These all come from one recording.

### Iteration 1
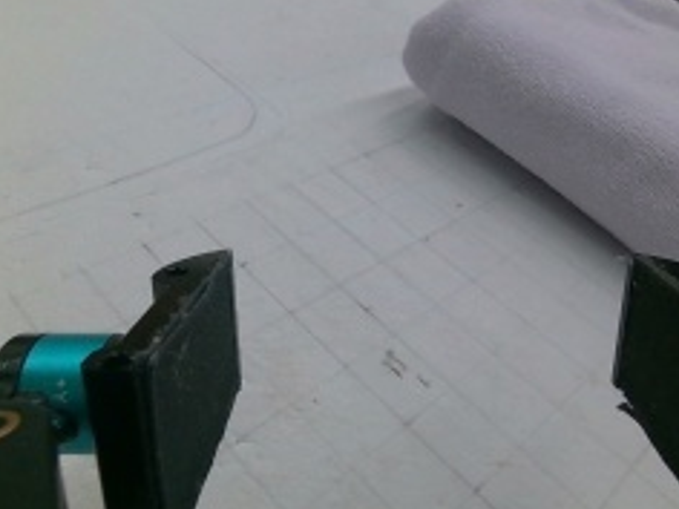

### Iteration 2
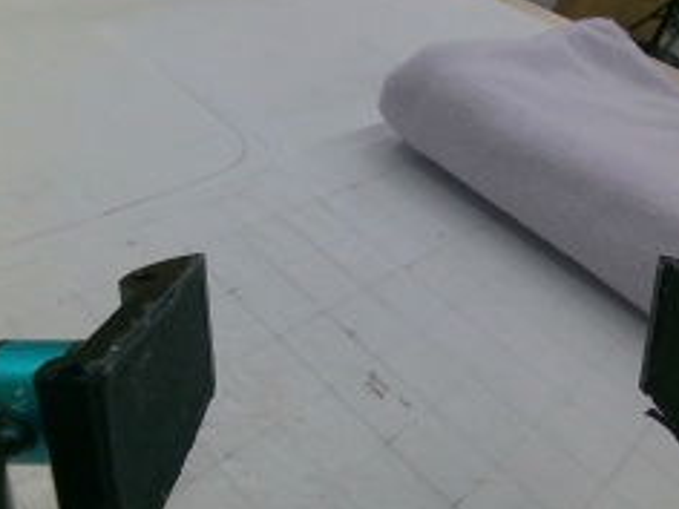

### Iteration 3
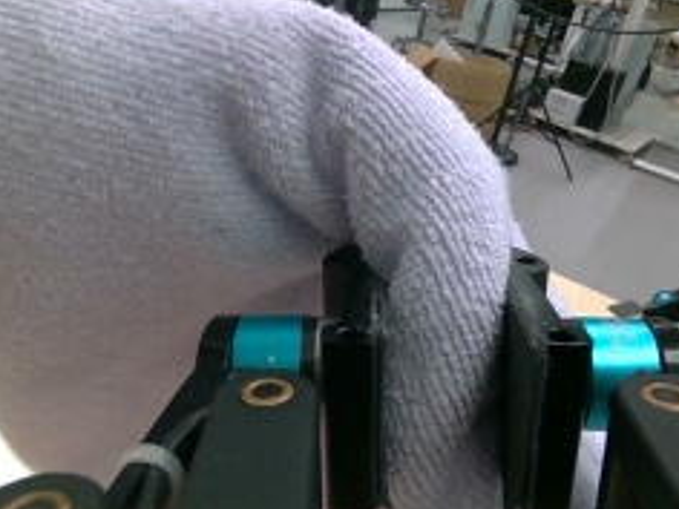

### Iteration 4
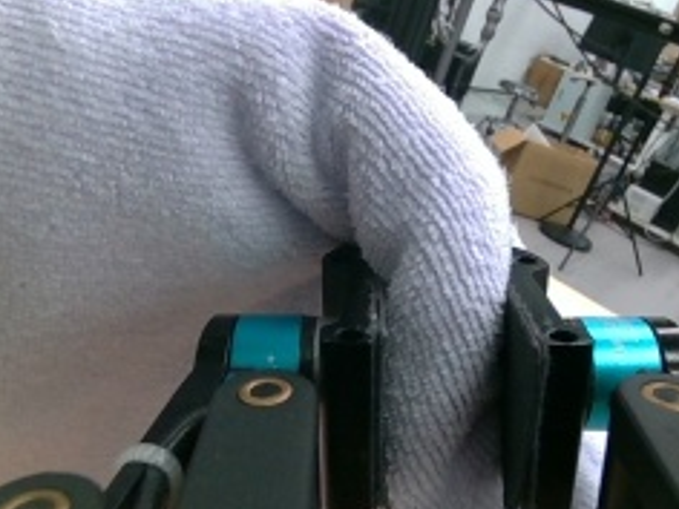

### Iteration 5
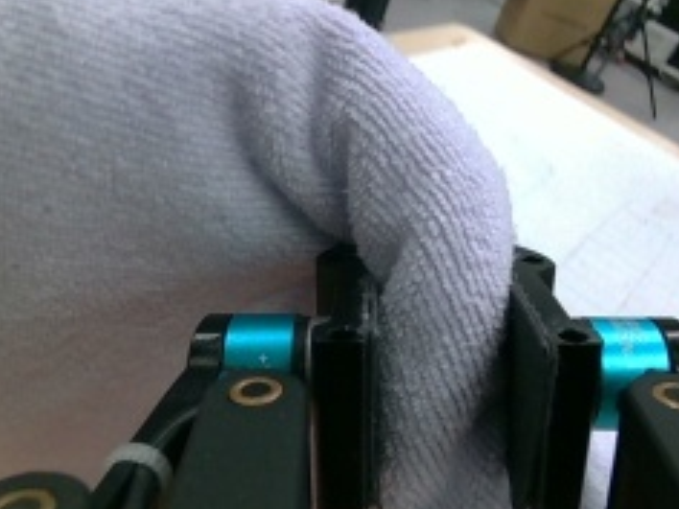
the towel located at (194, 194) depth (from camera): 0.10 m
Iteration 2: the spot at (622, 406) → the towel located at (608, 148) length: 0.11 m
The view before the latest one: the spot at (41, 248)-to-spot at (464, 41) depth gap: 4.04 m
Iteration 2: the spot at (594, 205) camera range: 0.22 m
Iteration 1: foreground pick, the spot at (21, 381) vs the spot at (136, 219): the spot at (21, 381)
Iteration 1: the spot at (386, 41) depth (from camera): 0.34 m
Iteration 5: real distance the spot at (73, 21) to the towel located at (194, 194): 0.03 m
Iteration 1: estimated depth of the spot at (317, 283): 0.20 m
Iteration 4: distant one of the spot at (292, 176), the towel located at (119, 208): the towel located at (119, 208)
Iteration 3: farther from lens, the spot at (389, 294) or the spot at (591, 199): the spot at (591, 199)
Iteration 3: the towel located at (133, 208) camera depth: 0.10 m
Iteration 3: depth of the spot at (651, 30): 3.22 m
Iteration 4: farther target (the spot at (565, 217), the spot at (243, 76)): the spot at (565, 217)
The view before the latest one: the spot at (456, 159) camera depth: 0.09 m
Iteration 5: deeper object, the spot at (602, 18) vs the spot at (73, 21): the spot at (602, 18)
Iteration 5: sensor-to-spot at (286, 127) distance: 0.09 m
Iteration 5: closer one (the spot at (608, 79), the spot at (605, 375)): the spot at (605, 375)
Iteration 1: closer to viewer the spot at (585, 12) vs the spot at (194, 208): the spot at (194, 208)
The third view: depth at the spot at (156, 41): 0.11 m
